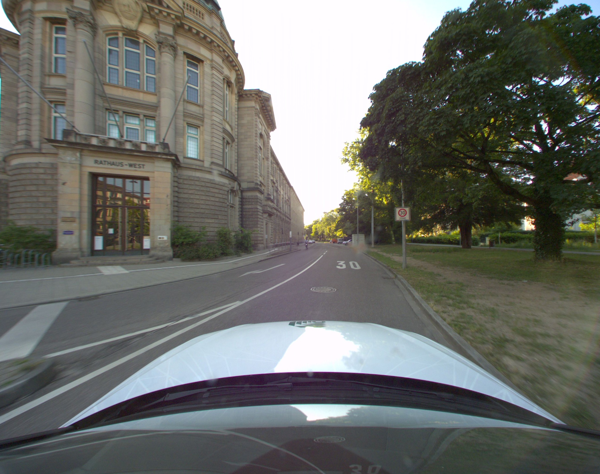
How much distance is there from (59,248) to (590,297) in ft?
70.8

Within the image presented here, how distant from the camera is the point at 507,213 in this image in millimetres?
19523

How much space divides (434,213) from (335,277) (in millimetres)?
15546

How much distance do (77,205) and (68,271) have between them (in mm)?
4315

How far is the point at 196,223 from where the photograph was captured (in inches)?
664

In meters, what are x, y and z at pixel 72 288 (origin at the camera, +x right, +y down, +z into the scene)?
(-7.56, 1.72, 7.34)

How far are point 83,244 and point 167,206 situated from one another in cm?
492

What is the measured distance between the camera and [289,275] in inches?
367

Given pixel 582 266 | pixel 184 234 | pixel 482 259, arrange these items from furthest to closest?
pixel 184 234, pixel 482 259, pixel 582 266

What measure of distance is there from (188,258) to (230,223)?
644 centimetres

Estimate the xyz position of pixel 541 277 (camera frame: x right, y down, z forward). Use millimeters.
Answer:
(7825, 1364, 7413)

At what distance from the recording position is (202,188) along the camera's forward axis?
17.2 m

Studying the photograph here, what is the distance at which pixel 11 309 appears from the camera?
5.37 m

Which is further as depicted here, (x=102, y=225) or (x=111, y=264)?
(x=102, y=225)

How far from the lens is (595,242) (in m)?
22.3

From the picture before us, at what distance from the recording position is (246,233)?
2112 cm

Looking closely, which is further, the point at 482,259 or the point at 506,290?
the point at 482,259

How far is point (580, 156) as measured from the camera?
5.80 metres

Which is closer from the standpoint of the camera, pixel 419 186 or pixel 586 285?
pixel 586 285

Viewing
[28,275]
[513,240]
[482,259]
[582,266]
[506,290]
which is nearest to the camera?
[506,290]

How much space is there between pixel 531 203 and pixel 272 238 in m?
25.9

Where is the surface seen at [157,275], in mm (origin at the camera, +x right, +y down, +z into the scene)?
(-6593, 1746, 10075)

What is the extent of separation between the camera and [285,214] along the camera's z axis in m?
52.3
